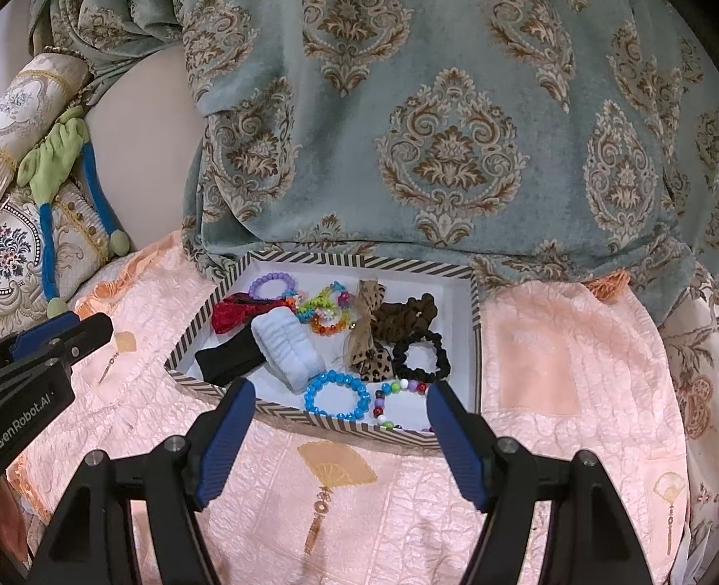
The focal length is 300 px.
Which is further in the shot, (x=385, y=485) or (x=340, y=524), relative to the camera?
(x=385, y=485)

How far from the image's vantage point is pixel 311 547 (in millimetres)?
166

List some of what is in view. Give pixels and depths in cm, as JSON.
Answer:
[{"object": "pink blanket", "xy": [571, 387], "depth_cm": 25.8}, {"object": "striped box", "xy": [475, 314], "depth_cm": 31.8}]

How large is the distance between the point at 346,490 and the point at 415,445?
0.233 ft

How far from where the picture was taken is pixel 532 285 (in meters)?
0.348

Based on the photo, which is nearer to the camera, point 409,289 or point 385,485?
point 385,485

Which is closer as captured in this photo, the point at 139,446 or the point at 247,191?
the point at 139,446

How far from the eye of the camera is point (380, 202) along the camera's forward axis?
0.410 meters

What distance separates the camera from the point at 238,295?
37.6 centimetres

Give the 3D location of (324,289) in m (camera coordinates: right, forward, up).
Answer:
(-0.047, 0.401, 0.004)

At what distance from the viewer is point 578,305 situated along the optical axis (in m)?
0.302

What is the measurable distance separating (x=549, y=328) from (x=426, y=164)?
10.79 inches

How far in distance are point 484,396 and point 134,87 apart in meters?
0.899

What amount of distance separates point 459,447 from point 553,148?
1.334 ft

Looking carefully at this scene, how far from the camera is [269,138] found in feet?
1.442

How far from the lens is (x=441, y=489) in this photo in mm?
202

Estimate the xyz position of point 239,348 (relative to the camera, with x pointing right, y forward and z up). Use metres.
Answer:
(-0.132, 0.306, -0.061)

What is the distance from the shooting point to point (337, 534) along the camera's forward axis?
0.578 feet
